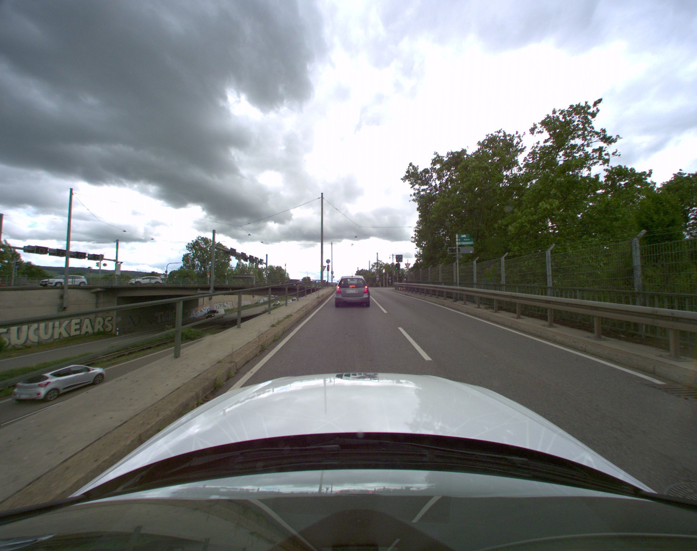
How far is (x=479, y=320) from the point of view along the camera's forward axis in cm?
868

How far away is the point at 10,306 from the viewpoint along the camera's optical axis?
85.9 feet

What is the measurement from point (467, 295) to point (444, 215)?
6347 millimetres

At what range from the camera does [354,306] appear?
41.9 feet

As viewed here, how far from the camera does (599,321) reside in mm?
6297

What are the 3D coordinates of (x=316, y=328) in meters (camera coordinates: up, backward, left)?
(-1.55, -7.47, 1.05)

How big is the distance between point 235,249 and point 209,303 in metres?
30.2

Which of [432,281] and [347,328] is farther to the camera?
[432,281]

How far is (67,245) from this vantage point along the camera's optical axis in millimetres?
31217

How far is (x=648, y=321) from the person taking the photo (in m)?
4.55

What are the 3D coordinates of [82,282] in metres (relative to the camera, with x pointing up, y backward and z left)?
(-1.21, -35.36, 36.70)

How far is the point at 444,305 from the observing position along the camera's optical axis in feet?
43.1

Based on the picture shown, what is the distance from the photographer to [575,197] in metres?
13.4

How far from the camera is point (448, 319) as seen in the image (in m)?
8.85

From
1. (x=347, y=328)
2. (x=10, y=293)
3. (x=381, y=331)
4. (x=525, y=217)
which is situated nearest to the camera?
(x=381, y=331)

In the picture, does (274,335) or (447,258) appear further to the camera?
(447,258)

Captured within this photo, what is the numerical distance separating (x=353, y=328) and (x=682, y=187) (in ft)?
179

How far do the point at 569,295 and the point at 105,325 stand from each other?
5016 centimetres

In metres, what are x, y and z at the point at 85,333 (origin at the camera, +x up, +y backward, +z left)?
(-7.54, -33.48, 34.40)

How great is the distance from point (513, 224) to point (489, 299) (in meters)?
4.02

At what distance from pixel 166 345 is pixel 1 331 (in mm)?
15462

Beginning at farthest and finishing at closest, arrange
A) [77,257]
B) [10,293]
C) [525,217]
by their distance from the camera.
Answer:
1. [77,257]
2. [10,293]
3. [525,217]

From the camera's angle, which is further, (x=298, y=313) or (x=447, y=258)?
(x=447, y=258)
